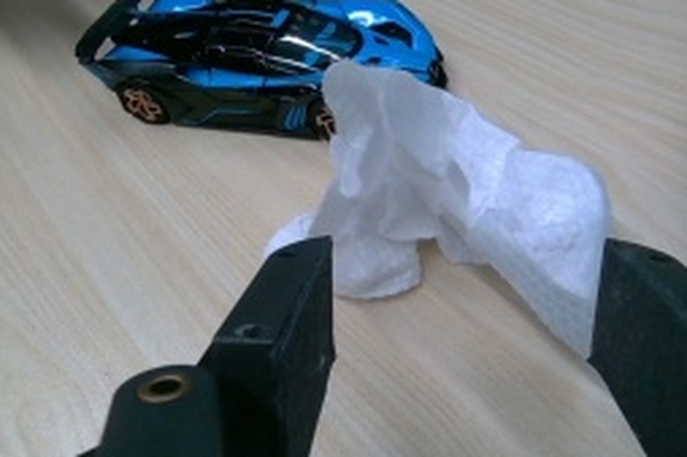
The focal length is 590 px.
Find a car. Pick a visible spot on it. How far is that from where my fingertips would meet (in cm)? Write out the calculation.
Where the fingertips would meet: at (454, 271), depth ≈ 11.2 cm
Car: at (212, 58), depth ≈ 23.7 cm
Ahead = object depth - fingertip depth = 23.7 - 11.2 = 12.5 cm
Right of the fingertips ≈ -8.8 cm
Down from the fingertips ≈ -7.9 cm
Straight-line distance = √(ahead² + right² + down²) = √(12.5² + (-8.8)² + (-7.9)²) = 17.2 cm
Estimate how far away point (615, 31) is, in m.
0.258
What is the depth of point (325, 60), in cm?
23.0
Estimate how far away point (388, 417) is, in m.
0.163
